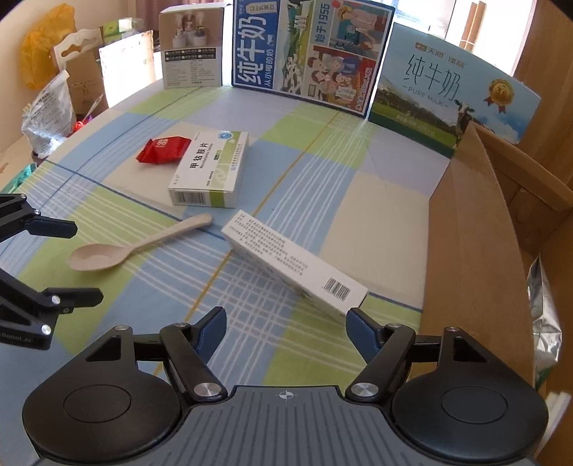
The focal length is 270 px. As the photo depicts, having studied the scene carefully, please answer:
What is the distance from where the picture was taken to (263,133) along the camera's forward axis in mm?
371

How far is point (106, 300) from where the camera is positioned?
0.652ft

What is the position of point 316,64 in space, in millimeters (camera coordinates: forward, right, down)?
(387, 53, -320)

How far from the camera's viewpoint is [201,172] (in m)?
0.269

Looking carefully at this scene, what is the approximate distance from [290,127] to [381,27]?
23.2cm

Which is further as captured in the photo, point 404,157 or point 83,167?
point 404,157

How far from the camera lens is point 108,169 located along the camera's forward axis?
301 millimetres

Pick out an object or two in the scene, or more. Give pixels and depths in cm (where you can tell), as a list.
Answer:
- silver bag (544, 315)
- open cardboard carton (472, 233): 16.5 cm

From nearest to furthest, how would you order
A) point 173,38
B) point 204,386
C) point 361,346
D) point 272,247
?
point 204,386
point 361,346
point 272,247
point 173,38

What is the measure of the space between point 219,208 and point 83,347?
7.63 inches

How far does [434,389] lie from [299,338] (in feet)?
0.517

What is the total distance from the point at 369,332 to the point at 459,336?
0.038 metres

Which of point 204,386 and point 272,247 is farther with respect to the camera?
point 272,247

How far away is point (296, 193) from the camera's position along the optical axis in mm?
299

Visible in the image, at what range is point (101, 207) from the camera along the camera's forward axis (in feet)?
0.859

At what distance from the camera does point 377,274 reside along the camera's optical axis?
24.5 cm

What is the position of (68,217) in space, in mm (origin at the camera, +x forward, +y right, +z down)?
(248, -266, -37)

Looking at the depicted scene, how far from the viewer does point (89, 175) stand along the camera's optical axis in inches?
11.55
